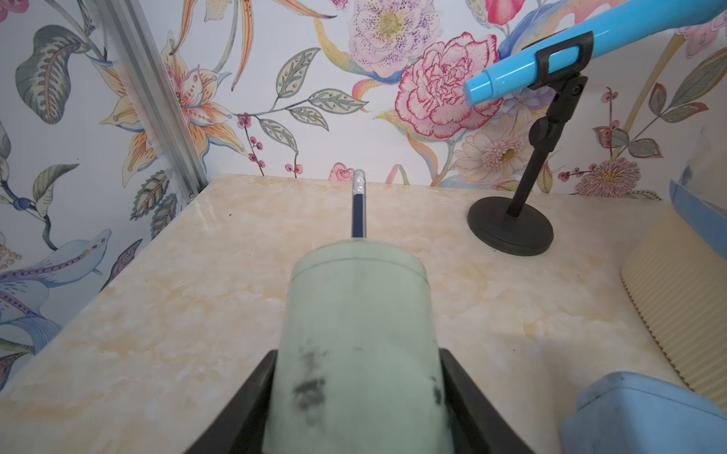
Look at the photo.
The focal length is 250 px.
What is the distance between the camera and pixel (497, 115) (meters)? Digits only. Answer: 0.384
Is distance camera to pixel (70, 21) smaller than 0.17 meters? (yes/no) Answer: no
